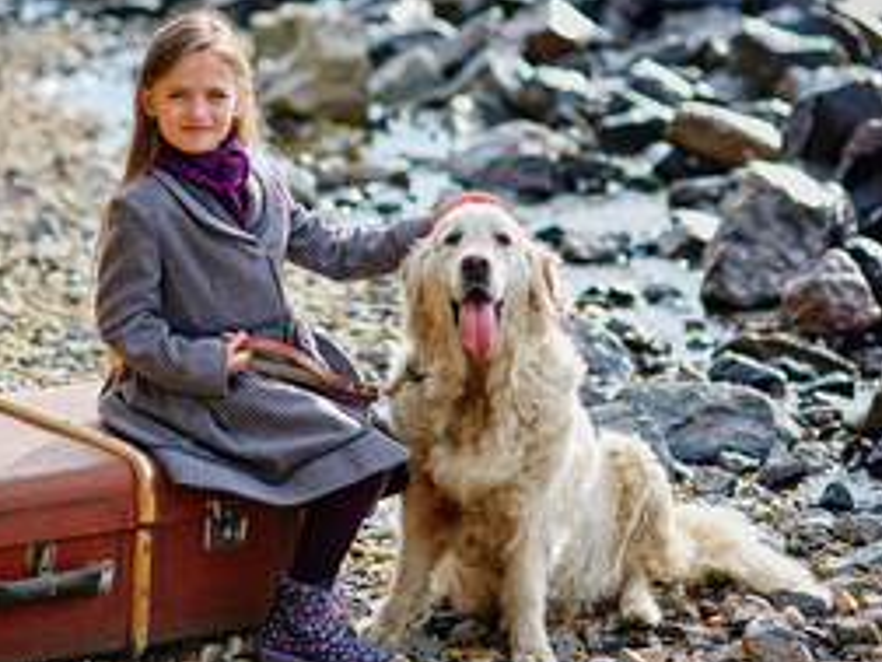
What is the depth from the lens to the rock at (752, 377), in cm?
706.2
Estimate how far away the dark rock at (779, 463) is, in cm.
603.9
